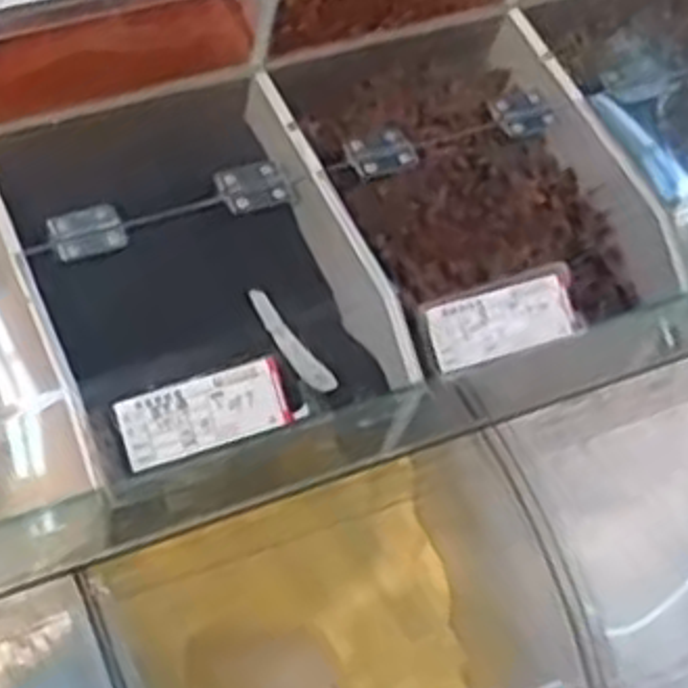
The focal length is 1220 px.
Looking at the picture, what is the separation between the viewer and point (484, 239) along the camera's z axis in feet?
2.673

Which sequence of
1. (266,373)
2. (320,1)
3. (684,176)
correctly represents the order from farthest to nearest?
(684,176)
(320,1)
(266,373)

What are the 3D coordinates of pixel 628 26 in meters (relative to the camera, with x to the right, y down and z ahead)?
(0.212, -0.241, 0.949)

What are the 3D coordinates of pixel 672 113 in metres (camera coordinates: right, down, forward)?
(0.233, -0.166, 0.909)

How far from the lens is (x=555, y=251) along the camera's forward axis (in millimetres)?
834

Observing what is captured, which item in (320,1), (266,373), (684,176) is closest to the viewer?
(266,373)

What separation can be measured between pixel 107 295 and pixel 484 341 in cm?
24.0

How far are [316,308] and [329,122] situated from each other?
0.128 m

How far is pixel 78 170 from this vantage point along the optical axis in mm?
856

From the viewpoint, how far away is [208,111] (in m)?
0.829

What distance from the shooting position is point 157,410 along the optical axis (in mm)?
666

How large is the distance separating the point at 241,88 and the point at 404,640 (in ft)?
1.570

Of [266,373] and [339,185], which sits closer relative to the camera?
[266,373]

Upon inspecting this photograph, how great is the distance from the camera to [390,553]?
1.002 meters

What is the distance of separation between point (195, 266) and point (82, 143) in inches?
5.57

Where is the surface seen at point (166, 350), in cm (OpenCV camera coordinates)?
(-11.6, 0.4, 78.6)

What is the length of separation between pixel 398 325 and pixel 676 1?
40.6 cm

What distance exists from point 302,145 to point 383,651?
1.529 feet

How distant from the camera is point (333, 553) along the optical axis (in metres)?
1.037

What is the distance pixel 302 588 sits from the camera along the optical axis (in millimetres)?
1065

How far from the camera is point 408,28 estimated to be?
853 millimetres

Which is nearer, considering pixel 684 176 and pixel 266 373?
pixel 266 373
